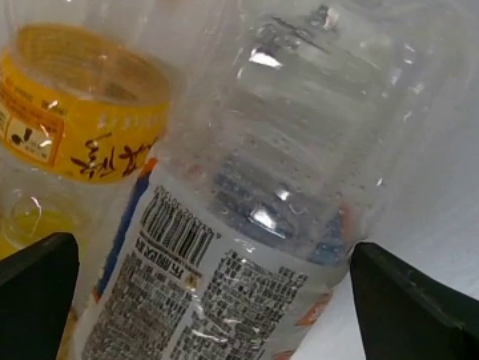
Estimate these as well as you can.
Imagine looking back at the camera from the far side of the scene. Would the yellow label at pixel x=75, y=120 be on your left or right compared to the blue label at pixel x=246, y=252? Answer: Right.
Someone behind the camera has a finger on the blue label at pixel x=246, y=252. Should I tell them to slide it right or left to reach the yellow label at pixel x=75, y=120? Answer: Left.
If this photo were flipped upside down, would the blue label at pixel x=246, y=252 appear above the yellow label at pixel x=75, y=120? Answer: Yes.
